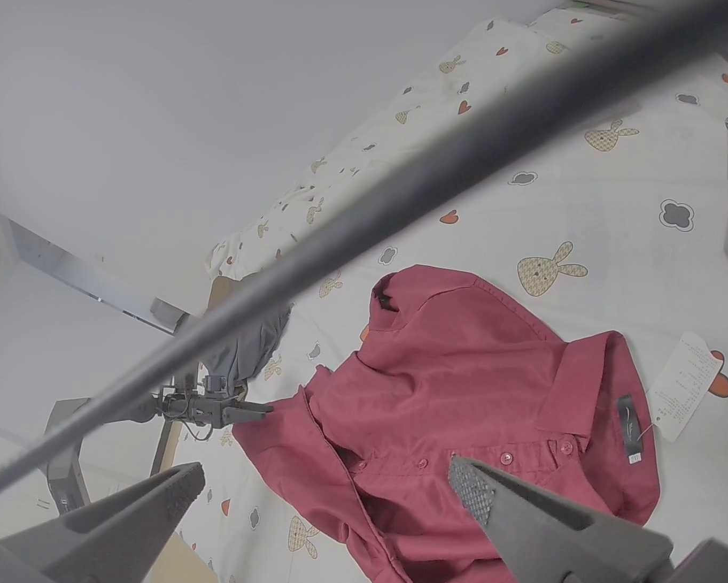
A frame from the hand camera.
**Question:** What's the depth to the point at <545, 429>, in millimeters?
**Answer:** Approx. 215 millimeters.

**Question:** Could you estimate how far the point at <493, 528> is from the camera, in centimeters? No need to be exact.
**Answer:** Approx. 6 centimeters.

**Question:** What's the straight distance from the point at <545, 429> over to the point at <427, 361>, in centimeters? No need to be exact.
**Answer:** Approx. 14 centimeters.

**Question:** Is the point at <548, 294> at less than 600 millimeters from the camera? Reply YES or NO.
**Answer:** YES.

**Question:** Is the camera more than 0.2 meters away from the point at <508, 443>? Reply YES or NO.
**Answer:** YES.

